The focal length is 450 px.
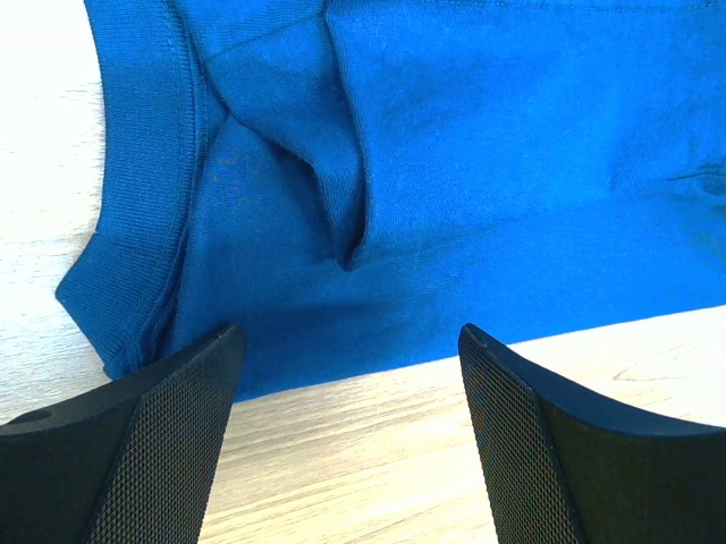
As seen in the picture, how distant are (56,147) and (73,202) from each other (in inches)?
0.59

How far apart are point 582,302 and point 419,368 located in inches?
3.29

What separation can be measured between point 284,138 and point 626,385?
23.4 cm

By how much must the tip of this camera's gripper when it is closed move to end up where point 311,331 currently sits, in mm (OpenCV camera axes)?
(-13, 1, 11)

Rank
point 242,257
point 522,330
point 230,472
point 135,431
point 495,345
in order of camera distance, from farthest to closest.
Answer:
point 522,330 > point 230,472 > point 242,257 > point 495,345 > point 135,431

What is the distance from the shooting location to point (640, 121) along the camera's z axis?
0.168 metres

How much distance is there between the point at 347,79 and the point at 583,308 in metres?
0.152

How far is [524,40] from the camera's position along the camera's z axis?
14.5 cm

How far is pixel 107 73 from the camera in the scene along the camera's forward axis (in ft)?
0.385

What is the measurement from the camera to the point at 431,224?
138 millimetres

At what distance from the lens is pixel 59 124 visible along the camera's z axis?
119 millimetres

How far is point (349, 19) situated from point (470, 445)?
190 millimetres

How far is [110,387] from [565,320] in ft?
0.605

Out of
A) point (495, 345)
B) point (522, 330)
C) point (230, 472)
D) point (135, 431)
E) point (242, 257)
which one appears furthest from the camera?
point (522, 330)

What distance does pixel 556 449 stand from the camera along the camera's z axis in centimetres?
7.2

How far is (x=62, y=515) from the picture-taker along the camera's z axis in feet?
0.210

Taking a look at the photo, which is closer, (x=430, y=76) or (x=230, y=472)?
(x=430, y=76)

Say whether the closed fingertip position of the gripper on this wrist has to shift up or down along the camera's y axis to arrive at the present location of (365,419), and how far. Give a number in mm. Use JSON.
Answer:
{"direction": "down", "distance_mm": 42}

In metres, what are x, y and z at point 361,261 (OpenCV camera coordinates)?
(-0.001, -0.005, 0.142)

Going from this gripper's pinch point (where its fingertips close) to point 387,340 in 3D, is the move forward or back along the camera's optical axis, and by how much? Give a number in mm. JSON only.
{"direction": "forward", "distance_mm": 25}

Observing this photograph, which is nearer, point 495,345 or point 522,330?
point 495,345

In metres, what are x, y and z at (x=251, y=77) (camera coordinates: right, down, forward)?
(-0.032, -0.056, 0.124)

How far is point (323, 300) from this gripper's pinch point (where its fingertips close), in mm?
16

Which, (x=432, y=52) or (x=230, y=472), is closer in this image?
(x=432, y=52)

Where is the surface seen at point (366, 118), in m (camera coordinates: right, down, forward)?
(0.000, -0.045, 0.125)

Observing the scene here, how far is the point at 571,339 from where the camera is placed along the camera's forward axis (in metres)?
0.220

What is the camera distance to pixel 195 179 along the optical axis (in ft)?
0.427
